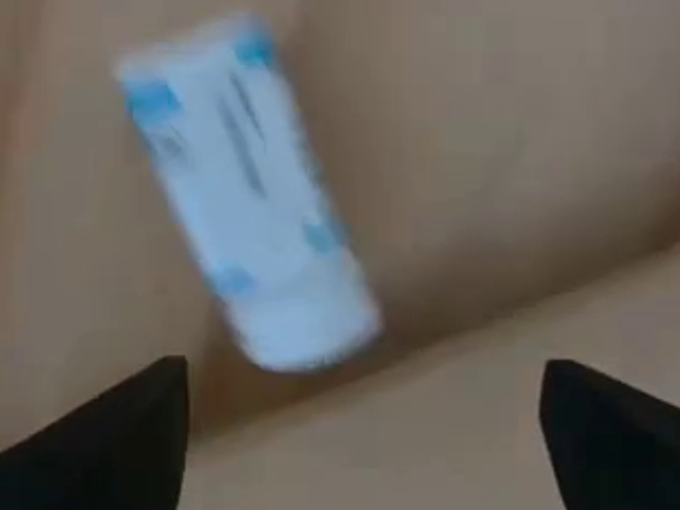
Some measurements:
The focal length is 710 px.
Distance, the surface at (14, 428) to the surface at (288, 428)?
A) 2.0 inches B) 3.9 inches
B)
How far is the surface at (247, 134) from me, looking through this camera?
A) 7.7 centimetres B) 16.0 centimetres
B)
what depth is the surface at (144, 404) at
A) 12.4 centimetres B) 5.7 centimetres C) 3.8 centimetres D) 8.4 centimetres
D)
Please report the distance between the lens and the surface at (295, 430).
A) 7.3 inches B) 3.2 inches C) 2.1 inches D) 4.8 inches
A)
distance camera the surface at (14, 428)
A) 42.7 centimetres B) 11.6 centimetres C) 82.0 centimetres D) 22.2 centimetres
D)
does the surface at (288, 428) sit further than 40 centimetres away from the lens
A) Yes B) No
B)
